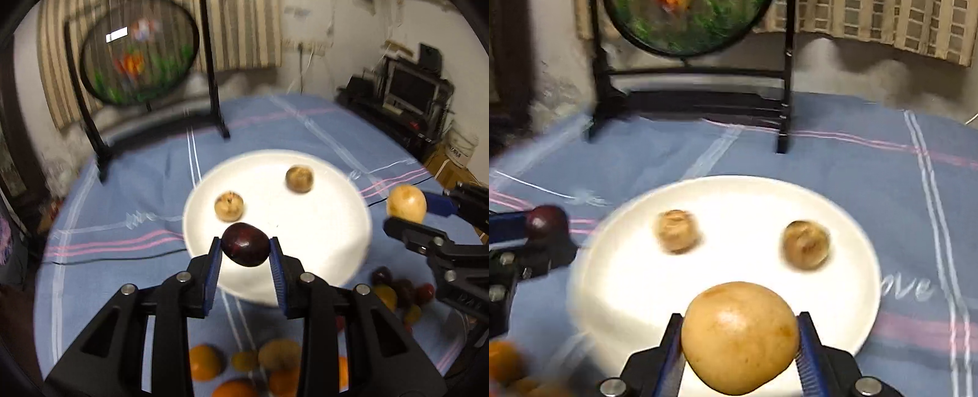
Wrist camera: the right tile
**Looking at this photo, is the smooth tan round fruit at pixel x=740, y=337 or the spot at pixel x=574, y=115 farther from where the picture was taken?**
the spot at pixel x=574, y=115

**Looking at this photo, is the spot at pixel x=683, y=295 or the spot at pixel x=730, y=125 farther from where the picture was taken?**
the spot at pixel x=730, y=125

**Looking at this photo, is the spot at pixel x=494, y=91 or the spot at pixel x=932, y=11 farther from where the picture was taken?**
the spot at pixel x=494, y=91

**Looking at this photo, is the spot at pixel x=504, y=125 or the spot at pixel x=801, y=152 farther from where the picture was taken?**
the spot at pixel x=504, y=125

